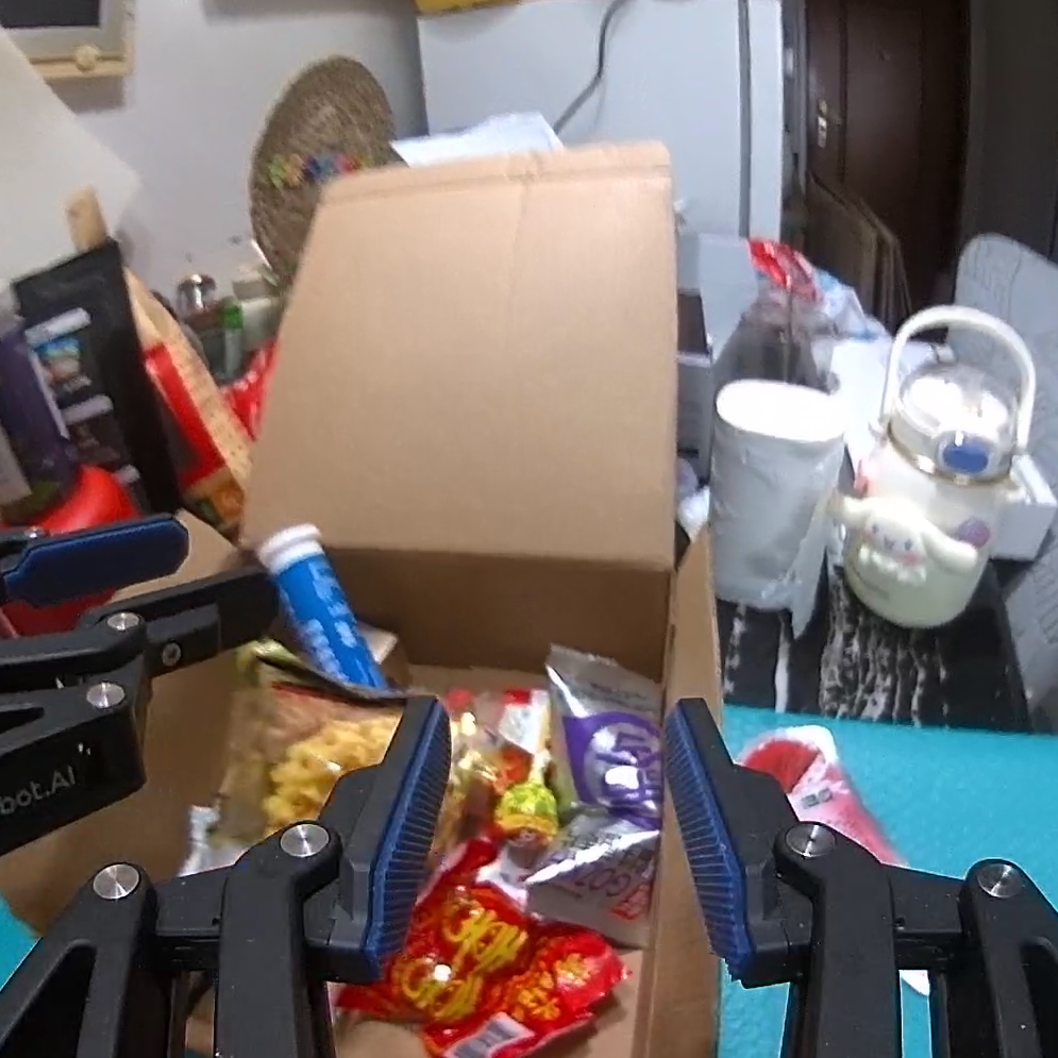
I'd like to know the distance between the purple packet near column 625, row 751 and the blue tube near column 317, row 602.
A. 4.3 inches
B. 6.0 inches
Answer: B.
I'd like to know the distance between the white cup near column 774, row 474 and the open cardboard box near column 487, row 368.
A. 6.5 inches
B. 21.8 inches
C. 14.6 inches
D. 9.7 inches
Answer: A.
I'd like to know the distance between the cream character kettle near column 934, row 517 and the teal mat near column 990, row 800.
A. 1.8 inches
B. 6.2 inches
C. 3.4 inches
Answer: B.
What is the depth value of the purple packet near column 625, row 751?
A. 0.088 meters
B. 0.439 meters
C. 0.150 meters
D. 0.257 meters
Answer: D.
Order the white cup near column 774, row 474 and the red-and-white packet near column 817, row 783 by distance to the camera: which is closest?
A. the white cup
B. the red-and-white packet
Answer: B.
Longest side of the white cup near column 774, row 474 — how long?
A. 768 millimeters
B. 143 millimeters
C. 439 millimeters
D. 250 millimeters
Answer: B.
